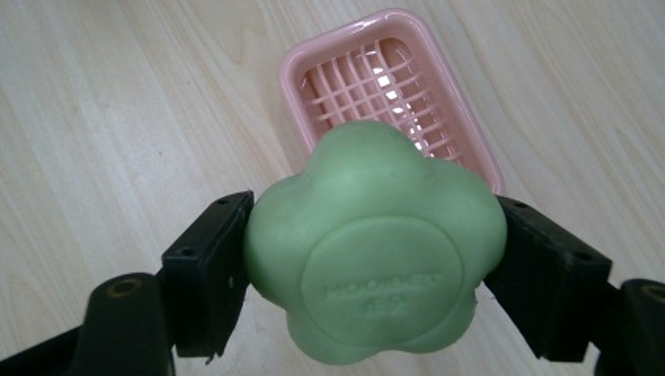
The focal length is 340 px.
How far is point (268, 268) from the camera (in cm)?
7.3
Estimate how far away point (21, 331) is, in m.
0.191
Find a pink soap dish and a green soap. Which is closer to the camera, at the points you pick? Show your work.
Pink soap dish: pixel (367, 72), depth ≈ 19.1 cm
Green soap: pixel (375, 240), depth ≈ 6.7 cm
Compare the depths: 6.7 < 19.1
Closer: green soap
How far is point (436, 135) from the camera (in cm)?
19.0
